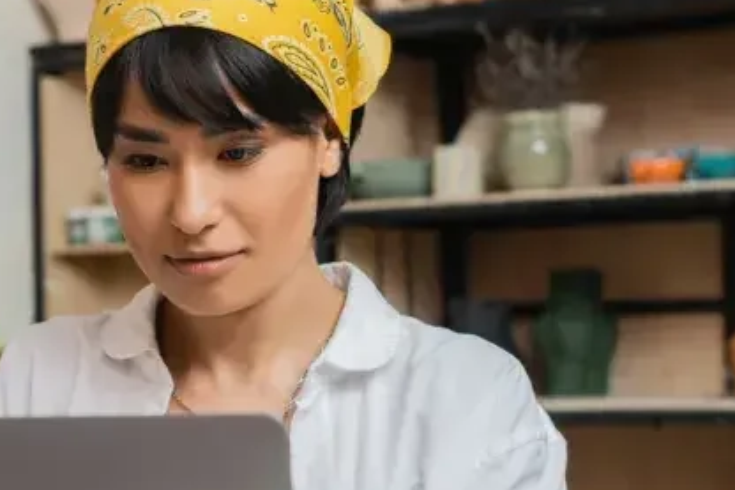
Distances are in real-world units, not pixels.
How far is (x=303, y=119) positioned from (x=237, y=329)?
0.22m

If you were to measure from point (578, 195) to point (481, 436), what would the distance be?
229 cm

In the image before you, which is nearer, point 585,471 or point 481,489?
point 481,489

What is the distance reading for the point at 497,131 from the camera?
13.4 feet

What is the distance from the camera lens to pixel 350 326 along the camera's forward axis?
1716mm

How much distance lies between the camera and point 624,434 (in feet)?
14.1

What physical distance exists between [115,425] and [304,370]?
0.65 meters

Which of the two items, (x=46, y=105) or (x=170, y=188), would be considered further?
(x=46, y=105)

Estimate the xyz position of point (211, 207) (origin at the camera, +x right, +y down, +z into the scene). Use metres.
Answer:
(-0.11, -0.03, 1.57)

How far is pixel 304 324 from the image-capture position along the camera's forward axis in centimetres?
174

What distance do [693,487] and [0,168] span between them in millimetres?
1469

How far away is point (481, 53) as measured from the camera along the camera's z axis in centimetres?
446

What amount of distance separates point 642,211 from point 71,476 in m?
3.11

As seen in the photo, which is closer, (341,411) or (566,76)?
(341,411)

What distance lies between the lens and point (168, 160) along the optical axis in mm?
1579

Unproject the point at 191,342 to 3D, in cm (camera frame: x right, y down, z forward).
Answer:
(-14, 8, 179)

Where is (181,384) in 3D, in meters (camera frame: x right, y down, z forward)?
(-0.15, 0.11, 1.79)

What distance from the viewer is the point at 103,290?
448 centimetres

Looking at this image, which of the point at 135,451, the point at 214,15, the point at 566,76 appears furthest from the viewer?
the point at 566,76

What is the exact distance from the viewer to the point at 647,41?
427cm

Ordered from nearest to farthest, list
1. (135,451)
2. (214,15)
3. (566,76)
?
(135,451)
(214,15)
(566,76)

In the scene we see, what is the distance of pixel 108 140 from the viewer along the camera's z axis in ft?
5.27

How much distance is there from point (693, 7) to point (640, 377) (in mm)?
734
